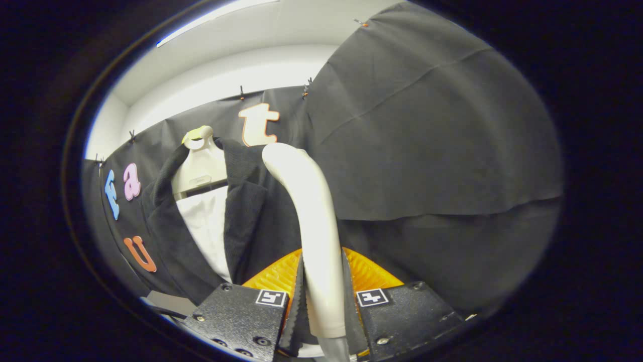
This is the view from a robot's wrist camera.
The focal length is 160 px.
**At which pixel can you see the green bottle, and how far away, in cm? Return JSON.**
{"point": null, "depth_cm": null}

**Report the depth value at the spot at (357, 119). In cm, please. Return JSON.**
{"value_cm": 45.6}

